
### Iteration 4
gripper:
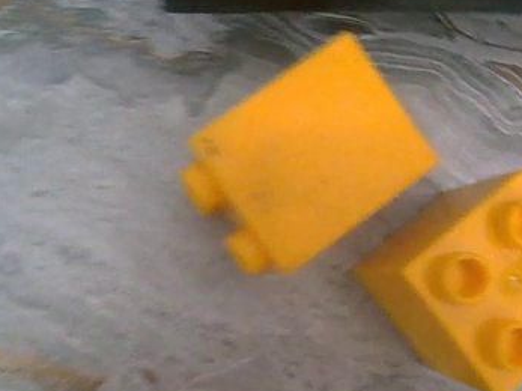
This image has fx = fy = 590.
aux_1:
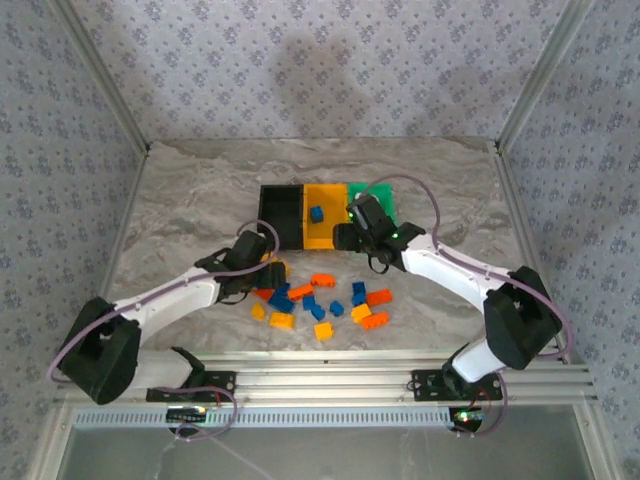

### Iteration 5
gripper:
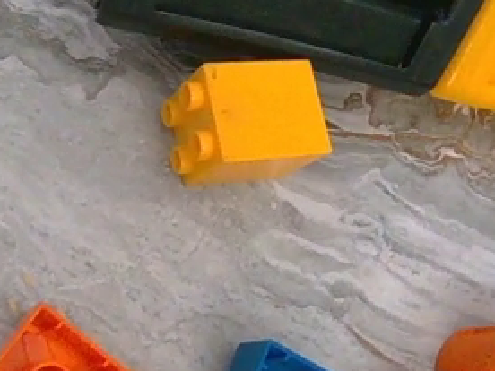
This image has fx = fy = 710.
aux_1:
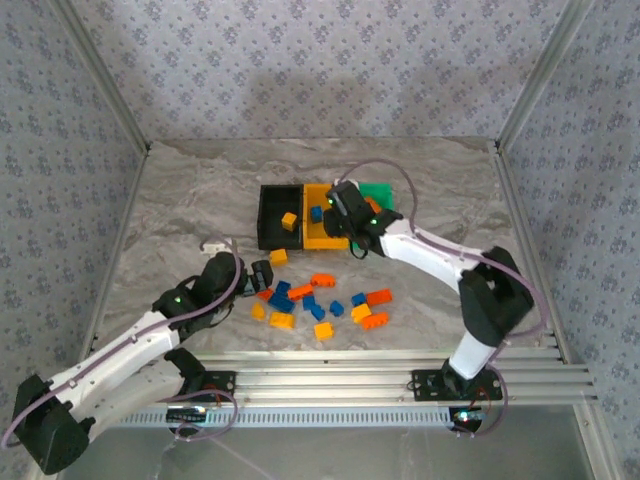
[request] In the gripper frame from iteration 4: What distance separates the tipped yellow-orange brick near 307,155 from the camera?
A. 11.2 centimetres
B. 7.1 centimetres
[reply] A.
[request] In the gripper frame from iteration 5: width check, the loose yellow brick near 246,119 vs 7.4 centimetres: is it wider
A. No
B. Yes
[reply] A.
